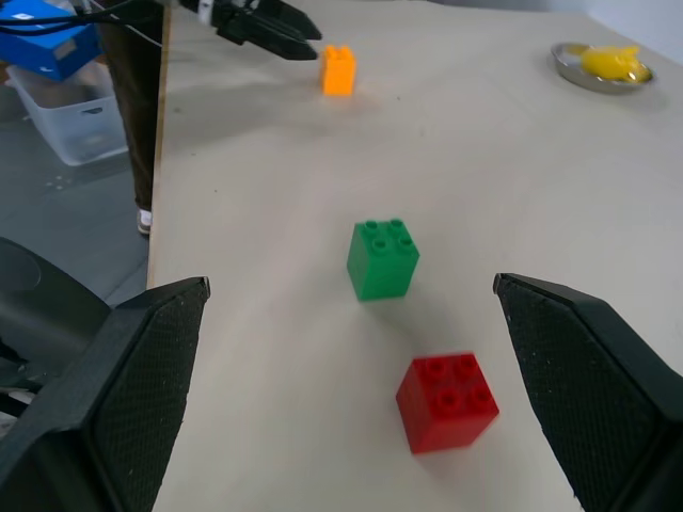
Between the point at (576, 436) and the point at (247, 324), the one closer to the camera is the point at (576, 436).
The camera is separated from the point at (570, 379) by 73 mm.
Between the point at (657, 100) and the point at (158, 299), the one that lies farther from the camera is the point at (657, 100).
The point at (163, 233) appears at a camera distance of 279 mm.
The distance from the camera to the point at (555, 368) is 78 mm.
